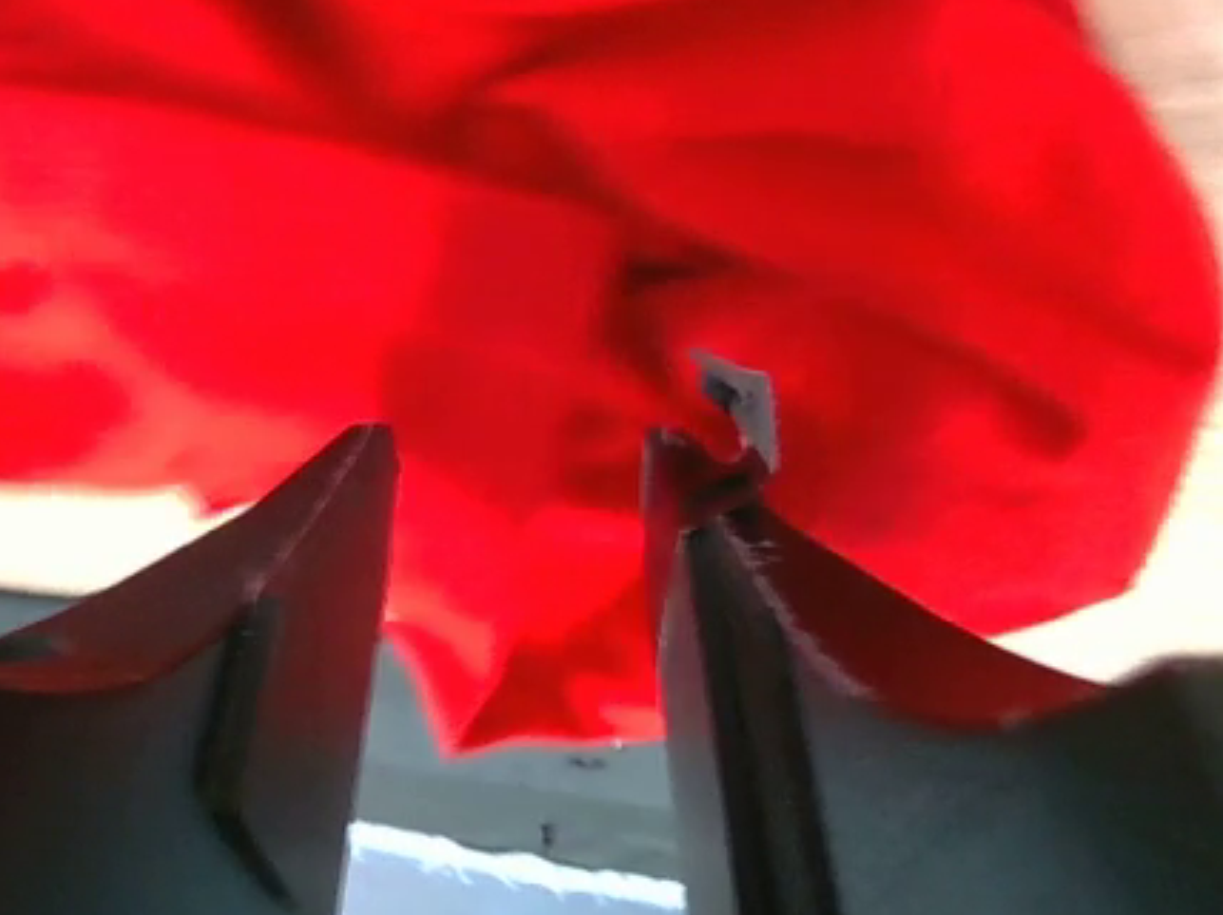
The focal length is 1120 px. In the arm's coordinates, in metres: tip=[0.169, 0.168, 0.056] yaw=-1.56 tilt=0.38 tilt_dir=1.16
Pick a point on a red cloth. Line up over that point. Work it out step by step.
Red cloth: at (178, 55)
Spot straight below the gripper: (556, 374)
Offset right in the picture ~ -0.057 m
Offset up in the picture ~ 0.039 m
Picture right, in the arm's axes = (cos(yaw), sin(yaw)) = (cos(-1.56), sin(-1.56)) = (0.011, -1.000)
Picture up, in the arm's axes = (-sin(yaw), cos(yaw)) = (1.000, 0.011)
Move = offset right * picture right + offset up * picture up = -0.057 * (0.011, -1.000) + 0.039 * (1.000, 0.011) = (0.038, 0.057) m
New position = tip + move = (0.169, 0.168) + (0.038, 0.057) = (0.207, 0.225) m
Length of the move = sqrt(0.038**2 + 0.057**2) = 0.069 m
Lined up before the move (within 0.02 m)? 0.069 >= 0.02, so no
